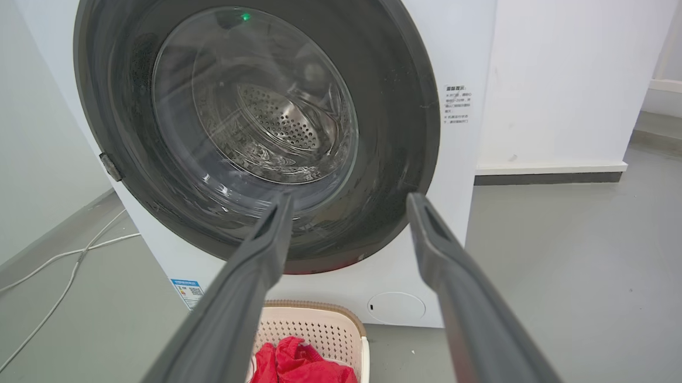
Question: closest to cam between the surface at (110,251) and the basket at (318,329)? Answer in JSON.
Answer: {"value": "basket at (318,329)"}

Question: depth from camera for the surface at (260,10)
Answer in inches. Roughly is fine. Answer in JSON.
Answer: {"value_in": 12}

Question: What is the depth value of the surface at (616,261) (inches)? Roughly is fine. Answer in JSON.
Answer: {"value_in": 27}

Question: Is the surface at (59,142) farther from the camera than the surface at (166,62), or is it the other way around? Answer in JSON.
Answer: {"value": "surface at (59,142)"}

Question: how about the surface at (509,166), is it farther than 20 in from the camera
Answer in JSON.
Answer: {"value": true}

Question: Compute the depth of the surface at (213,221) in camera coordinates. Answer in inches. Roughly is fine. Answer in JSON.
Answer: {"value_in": 19}

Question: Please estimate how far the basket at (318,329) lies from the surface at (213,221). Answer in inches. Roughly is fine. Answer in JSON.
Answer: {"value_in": 11}

